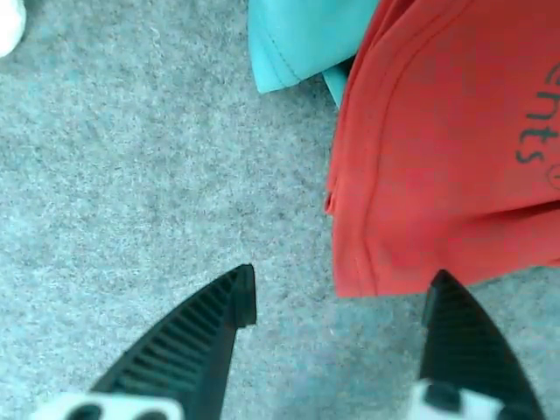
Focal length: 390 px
I need to know which of the red shirt near column 437, row 157 and the bench near column 132, row 175 is farther from the camera. bench
Distance from camera: which is greater, the surface at column 467, row 59 or the surface at column 243, row 105? surface at column 243, row 105
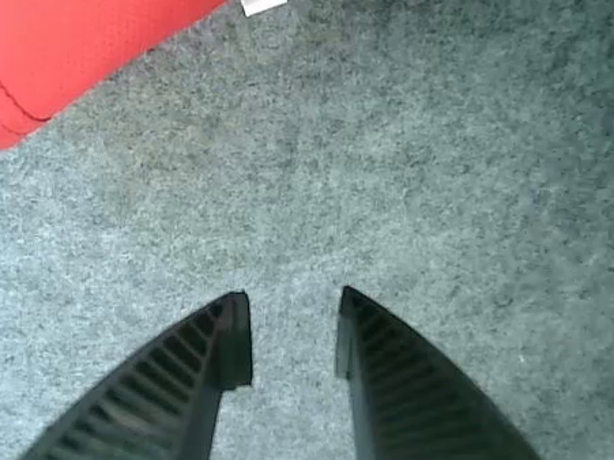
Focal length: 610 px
I need to know which of the surface at column 560, row 304 and the surface at column 591, row 14 is farther from the camera. surface at column 560, row 304
Distance from camera: which is greater, the surface at column 488, row 135 or the surface at column 326, row 392? surface at column 326, row 392
